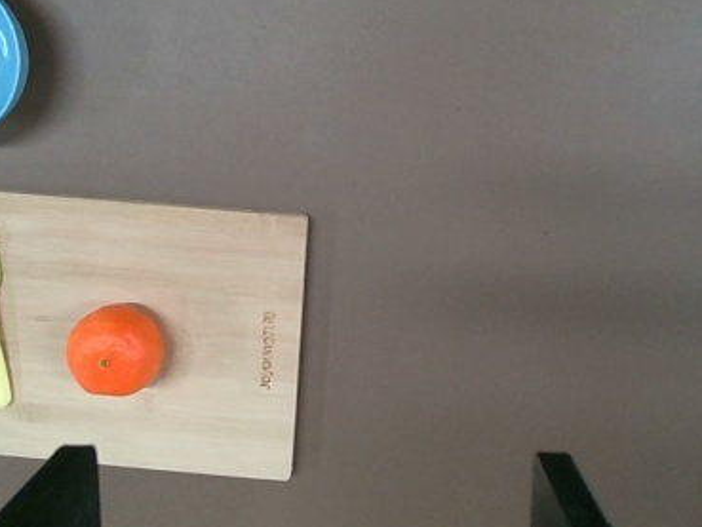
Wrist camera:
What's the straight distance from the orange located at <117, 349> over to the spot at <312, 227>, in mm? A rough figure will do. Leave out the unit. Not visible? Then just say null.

185

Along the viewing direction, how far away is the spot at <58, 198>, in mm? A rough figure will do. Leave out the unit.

617

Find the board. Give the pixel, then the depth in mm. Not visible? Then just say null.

<225, 263>, 624 mm

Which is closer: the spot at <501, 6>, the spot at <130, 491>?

spot at <501, 6>

